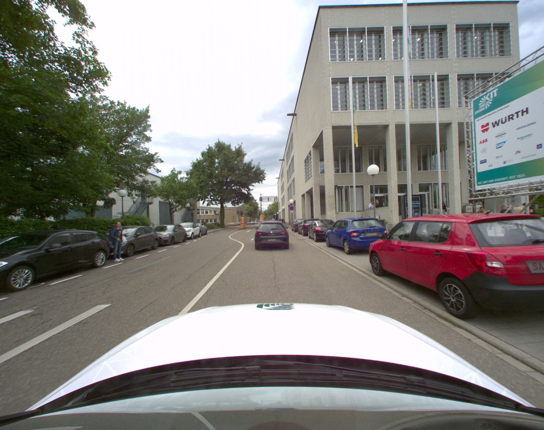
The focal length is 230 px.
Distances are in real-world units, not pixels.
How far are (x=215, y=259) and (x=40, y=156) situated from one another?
27.6 feet

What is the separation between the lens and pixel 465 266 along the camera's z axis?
3175 mm

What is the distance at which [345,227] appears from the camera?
9.87 meters

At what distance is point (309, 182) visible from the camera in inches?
1057

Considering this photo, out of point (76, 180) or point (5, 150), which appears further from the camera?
point (76, 180)

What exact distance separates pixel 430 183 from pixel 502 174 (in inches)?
840

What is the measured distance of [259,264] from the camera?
7.61 meters

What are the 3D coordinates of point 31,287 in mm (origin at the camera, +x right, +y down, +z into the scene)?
(-6349, 1879, 5937)

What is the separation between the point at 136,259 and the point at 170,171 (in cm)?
2253

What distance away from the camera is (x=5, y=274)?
547 centimetres

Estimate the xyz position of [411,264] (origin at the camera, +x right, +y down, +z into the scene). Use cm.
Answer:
(268, 94, 435)

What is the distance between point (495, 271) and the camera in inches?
117

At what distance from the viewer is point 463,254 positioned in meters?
3.23

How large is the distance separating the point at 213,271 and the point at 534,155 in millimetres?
9243

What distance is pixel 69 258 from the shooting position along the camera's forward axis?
710 centimetres

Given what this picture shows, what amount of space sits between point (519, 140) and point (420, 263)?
552cm

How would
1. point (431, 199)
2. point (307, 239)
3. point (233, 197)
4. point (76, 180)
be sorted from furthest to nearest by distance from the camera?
point (233, 197) > point (431, 199) > point (307, 239) > point (76, 180)

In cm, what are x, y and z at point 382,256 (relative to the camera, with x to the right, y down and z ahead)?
(266, 98, 542)

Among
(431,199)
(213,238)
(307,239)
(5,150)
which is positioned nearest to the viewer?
(5,150)

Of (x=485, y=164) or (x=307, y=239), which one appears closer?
(x=485, y=164)

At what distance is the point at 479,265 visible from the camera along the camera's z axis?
3.02 metres

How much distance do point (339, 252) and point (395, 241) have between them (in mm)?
4973

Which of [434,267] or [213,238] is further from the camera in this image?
[213,238]
